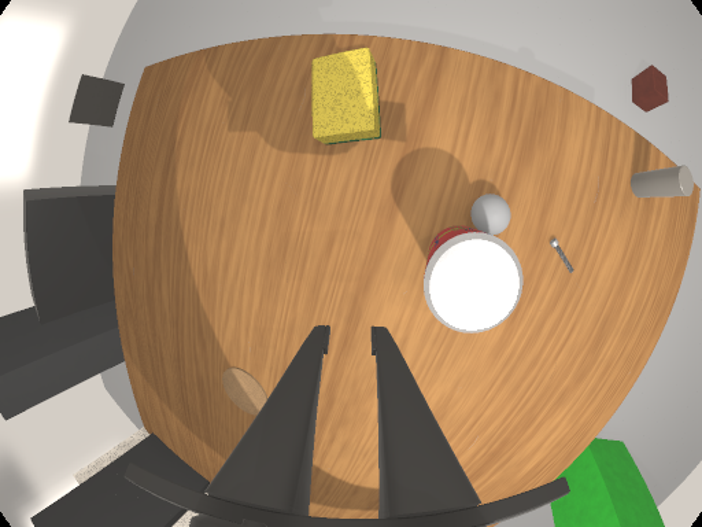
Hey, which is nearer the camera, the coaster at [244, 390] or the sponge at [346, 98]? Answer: The sponge
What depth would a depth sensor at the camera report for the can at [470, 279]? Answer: Roughly 0.152 m
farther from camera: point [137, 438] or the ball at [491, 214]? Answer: Point [137, 438]
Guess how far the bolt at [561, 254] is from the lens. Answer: Roughly 0.222 m
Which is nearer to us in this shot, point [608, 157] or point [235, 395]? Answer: Point [608, 157]
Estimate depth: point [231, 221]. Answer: Roughly 0.348 m
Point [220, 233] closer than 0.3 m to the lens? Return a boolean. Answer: False
